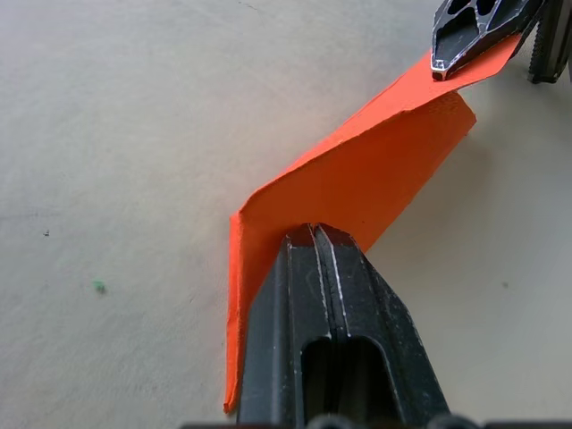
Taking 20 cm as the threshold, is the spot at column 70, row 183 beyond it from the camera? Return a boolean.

false

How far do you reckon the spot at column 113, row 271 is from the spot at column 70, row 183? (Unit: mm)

30 mm

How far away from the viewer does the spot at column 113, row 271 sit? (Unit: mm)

92 mm

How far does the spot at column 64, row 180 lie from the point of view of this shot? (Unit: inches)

3.9 in

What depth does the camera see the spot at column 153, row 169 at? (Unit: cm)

10.8 cm

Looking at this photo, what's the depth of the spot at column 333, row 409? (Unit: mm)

60 mm

